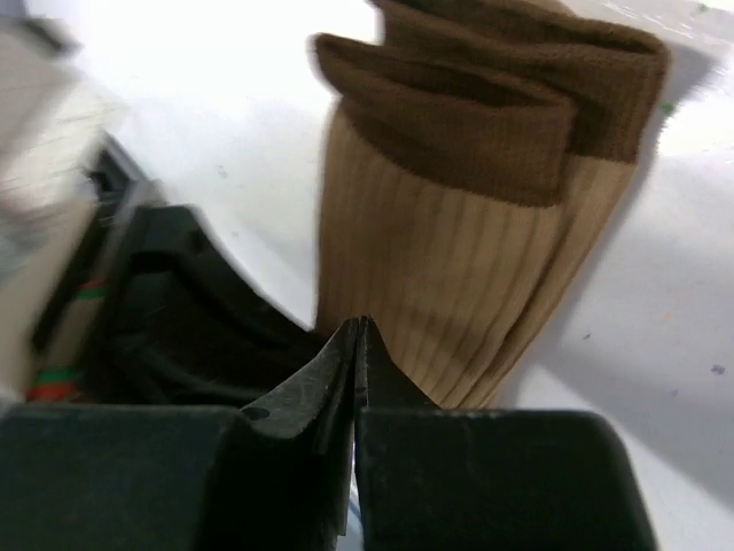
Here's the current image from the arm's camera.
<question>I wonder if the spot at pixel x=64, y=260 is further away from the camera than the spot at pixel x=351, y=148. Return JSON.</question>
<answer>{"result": false}</answer>
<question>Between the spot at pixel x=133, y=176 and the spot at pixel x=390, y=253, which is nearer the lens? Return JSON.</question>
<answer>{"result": "spot at pixel x=390, y=253"}</answer>
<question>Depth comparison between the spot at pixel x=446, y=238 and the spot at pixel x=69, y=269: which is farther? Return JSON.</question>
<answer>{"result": "spot at pixel x=446, y=238"}</answer>
